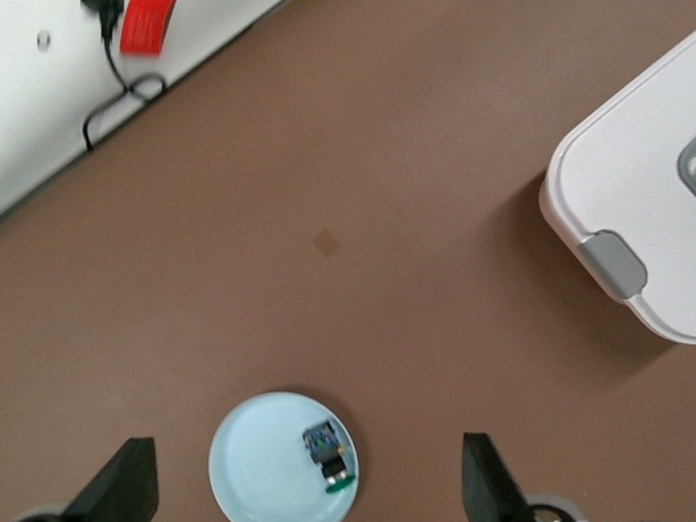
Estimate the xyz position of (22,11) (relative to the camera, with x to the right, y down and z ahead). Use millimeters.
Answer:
(-421, -323, 652)

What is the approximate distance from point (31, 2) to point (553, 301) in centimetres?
76.0

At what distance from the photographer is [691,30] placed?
2.004ft

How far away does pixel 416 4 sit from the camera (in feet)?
2.102

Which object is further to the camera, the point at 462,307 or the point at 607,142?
the point at 462,307

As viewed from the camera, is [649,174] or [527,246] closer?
[649,174]

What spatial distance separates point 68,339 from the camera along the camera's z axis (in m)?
0.674

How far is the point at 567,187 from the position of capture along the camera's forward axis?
47.4cm

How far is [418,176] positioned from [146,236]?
0.357 meters

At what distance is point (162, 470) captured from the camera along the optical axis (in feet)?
2.171

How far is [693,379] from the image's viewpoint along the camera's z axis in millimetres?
608

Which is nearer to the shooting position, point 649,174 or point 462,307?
point 649,174

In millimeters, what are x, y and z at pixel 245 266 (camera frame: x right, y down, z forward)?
(-130, 6, 655)

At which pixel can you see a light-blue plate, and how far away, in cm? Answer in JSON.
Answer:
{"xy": [254, 478], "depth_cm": 65.0}

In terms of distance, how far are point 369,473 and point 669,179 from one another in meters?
0.461

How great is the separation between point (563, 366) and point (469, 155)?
27.8 cm

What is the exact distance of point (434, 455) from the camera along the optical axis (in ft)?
2.076

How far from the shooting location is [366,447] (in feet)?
2.099
